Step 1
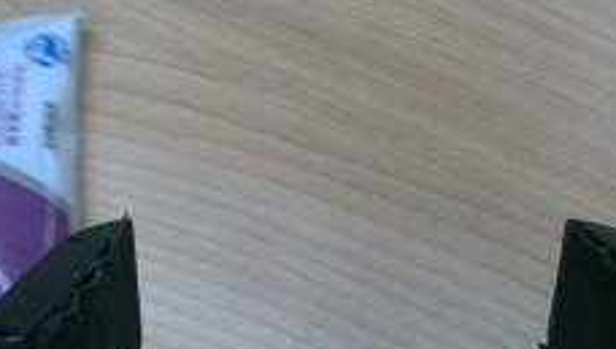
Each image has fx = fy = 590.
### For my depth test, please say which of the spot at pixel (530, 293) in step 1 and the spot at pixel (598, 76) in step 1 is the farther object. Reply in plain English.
Of the two, the spot at pixel (530, 293) in step 1 and the spot at pixel (598, 76) in step 1, the farther is the spot at pixel (598, 76) in step 1.

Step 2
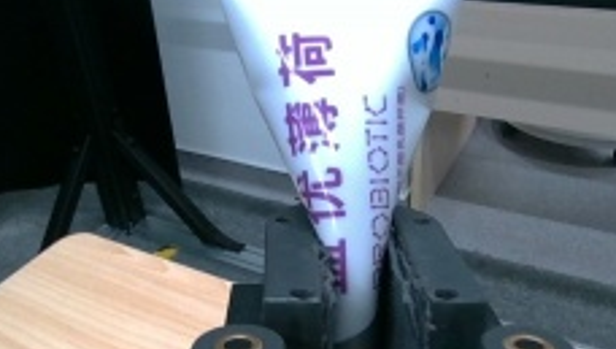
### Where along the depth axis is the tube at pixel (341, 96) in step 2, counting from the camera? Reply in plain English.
The camera is separated from the tube at pixel (341, 96) in step 2 by 8.4 centimeters.

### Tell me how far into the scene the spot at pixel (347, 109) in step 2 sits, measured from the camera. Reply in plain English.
The spot at pixel (347, 109) in step 2 appears at a camera distance of 8.5 centimeters.

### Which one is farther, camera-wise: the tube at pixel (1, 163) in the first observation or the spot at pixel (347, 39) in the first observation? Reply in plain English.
Of the tube at pixel (1, 163) in the first observation and the spot at pixel (347, 39) in the first observation, the one sitting further away is the spot at pixel (347, 39) in the first observation.

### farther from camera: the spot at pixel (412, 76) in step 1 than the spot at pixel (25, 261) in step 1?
yep

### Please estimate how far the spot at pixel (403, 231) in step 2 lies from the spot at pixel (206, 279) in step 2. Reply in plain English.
From the spot at pixel (403, 231) in step 2 to the spot at pixel (206, 279) in step 2 it is 43.5 centimeters.

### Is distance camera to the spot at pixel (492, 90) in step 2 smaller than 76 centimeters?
nope

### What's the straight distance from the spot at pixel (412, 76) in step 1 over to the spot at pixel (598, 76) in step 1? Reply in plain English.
From the spot at pixel (412, 76) in step 1 to the spot at pixel (598, 76) in step 1 it is 6.5 centimeters.

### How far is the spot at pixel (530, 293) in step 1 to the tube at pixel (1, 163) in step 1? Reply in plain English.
distance from the spot at pixel (530, 293) in step 1 to the tube at pixel (1, 163) in step 1 is roughly 14.9 centimeters

